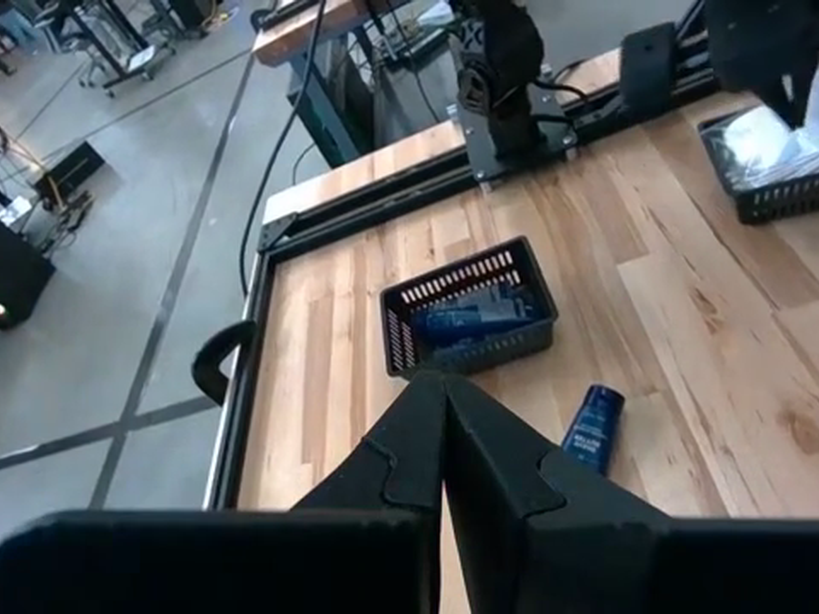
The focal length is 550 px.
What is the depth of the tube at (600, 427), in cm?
39.5
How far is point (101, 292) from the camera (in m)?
3.09
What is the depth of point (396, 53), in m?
2.67
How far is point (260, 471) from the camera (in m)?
0.56
